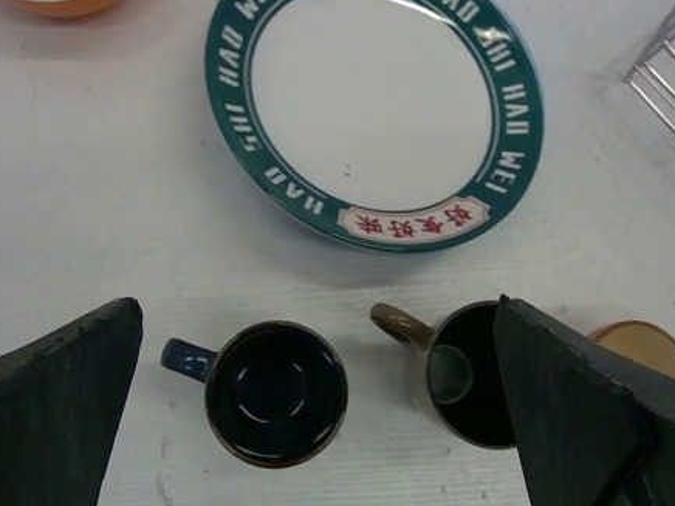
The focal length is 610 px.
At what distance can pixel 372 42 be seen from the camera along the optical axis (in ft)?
1.195

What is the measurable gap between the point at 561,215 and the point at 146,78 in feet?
0.909

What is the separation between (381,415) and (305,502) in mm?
63

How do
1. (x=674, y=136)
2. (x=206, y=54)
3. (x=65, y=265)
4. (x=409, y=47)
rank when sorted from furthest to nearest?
(x=674, y=136) > (x=409, y=47) > (x=65, y=265) > (x=206, y=54)

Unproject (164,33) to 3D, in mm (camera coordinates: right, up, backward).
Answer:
(-109, 139, -378)

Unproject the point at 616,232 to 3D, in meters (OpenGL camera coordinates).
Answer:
(0.183, 0.013, -0.392)

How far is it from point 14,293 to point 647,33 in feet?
1.480

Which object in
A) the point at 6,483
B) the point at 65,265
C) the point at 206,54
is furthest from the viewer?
the point at 65,265

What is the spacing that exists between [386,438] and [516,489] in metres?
0.083

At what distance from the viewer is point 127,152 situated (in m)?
0.360

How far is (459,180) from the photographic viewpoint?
0.350 metres

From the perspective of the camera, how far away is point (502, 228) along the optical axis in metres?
0.382

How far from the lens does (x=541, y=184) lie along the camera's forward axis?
392 millimetres

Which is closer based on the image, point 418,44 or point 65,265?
point 65,265

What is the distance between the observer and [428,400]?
274 millimetres

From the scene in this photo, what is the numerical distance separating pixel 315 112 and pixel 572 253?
0.187 meters

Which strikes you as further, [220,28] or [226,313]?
[226,313]

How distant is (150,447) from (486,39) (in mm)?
311

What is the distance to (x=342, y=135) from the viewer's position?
34.1cm

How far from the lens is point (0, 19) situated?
1.201 ft

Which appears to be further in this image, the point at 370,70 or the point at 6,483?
the point at 370,70

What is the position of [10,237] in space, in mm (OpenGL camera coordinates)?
(-186, 9, -342)

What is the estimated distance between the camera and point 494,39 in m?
0.371
